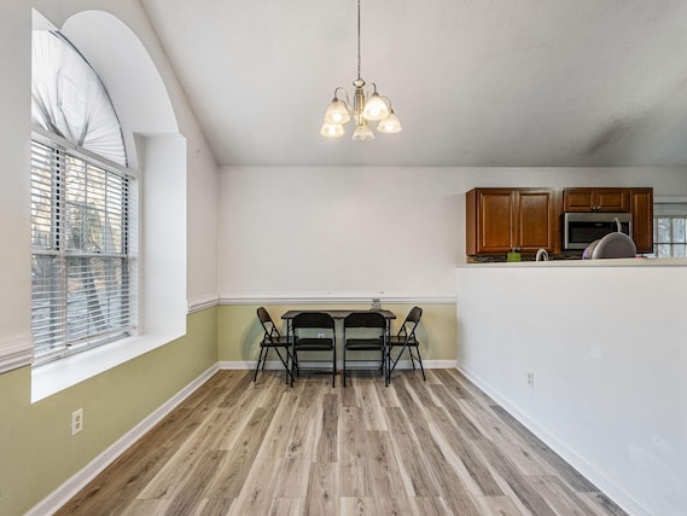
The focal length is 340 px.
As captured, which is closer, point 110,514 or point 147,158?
point 110,514

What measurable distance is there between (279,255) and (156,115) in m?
1.88

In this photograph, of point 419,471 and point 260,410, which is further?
point 260,410

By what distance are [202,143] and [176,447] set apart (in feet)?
9.29

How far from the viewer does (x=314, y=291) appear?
414cm

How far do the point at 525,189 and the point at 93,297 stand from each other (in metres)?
4.27

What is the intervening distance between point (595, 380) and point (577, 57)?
2.57m

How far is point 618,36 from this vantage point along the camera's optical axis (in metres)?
2.67

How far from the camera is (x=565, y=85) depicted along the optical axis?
10.0 ft

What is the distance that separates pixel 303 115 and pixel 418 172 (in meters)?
1.56

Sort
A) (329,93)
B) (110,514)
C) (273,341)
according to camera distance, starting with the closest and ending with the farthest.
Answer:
(110,514) → (329,93) → (273,341)

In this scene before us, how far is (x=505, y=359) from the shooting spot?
9.75 ft

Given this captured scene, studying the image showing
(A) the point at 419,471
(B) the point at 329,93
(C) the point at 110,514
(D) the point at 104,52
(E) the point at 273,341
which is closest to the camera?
(C) the point at 110,514

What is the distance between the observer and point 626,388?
174 cm

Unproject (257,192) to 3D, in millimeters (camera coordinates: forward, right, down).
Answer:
(4135, -1034, -788)

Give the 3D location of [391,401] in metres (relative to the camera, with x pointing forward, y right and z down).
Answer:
(3.07, 0.44, 1.30)

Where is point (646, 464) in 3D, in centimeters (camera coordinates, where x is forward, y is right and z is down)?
(161, 145, 98)

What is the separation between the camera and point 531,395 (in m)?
2.55

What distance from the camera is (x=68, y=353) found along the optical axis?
238 centimetres

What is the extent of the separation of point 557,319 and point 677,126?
3.01 meters

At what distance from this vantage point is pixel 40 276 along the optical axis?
2.13 meters

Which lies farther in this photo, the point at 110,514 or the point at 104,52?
the point at 104,52

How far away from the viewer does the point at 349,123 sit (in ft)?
11.7
